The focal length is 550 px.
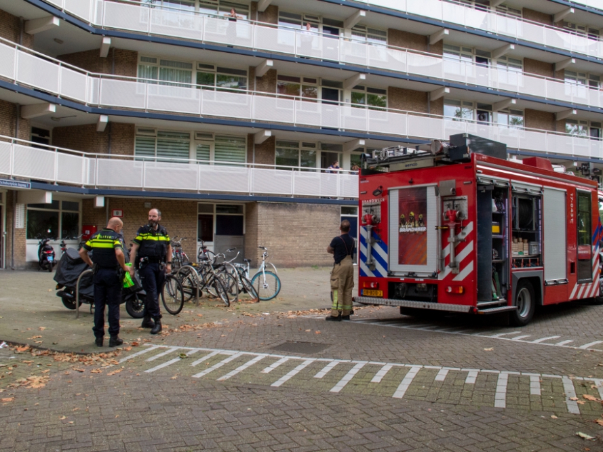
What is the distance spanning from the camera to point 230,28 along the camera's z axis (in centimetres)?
2122

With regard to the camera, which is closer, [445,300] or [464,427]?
[464,427]

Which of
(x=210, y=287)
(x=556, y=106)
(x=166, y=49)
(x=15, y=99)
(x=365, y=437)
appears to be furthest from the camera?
(x=556, y=106)

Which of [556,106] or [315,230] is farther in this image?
[556,106]

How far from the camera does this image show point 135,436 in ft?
13.4

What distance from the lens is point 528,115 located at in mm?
29113

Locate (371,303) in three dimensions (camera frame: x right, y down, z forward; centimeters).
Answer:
(121, 135, 949)

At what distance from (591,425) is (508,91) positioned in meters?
25.2

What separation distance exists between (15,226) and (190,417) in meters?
15.7

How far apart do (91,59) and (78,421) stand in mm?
19093

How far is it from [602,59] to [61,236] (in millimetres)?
29028

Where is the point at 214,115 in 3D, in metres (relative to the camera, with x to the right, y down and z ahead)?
(-3.33, -4.24, 20.91)

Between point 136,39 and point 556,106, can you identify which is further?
point 556,106

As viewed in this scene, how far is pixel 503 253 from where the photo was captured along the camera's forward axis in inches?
342

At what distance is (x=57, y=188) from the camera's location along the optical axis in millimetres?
17741

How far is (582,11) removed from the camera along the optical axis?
96.8 ft

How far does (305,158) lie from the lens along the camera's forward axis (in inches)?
938

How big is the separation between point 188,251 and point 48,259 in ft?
17.7

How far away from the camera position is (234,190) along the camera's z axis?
67.5 feet

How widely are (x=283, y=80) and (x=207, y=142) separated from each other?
4497 mm

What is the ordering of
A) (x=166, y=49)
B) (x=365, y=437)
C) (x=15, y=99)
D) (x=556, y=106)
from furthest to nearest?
(x=556, y=106)
(x=166, y=49)
(x=15, y=99)
(x=365, y=437)

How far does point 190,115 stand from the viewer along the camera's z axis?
20.6 m

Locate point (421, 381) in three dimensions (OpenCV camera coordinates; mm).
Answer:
(1227, 1588, 5602)
